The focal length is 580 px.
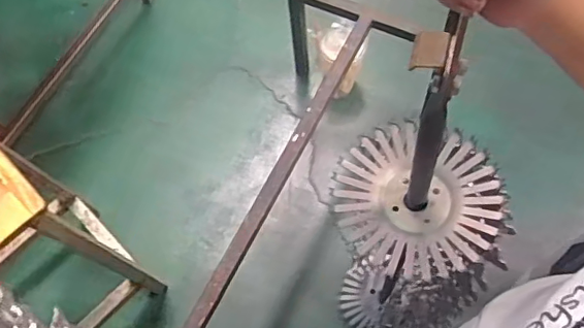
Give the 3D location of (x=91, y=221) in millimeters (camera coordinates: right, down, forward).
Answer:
(-468, 133, 1356)

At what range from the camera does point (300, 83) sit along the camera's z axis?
1.65 m

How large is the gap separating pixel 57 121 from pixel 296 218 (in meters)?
0.71

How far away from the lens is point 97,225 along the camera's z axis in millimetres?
1355

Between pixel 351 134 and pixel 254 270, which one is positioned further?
pixel 351 134

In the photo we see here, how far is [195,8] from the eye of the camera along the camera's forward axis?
5.939 feet

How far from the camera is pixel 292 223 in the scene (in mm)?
1451

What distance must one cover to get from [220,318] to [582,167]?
3.023 feet

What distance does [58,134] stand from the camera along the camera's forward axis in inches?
61.88

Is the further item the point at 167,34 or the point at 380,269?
the point at 167,34

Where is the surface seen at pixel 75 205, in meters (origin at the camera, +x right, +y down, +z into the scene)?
(-0.503, 0.097, 1.355)

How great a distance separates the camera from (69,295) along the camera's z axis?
1.47m

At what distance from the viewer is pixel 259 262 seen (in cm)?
142.6

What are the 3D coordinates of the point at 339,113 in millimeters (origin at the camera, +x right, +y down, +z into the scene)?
(131, -137, 1588)

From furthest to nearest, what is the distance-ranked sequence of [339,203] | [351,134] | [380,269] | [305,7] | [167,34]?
1. [167,34]
2. [351,134]
3. [305,7]
4. [380,269]
5. [339,203]

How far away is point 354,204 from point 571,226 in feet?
2.82

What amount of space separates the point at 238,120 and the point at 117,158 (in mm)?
348

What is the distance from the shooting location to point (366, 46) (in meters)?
1.51

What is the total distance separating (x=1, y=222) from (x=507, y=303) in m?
0.69

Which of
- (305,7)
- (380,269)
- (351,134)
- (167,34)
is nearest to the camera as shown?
(380,269)

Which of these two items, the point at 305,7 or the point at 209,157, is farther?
the point at 209,157

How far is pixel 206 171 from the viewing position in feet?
5.25

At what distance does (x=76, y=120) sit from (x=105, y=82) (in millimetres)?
147
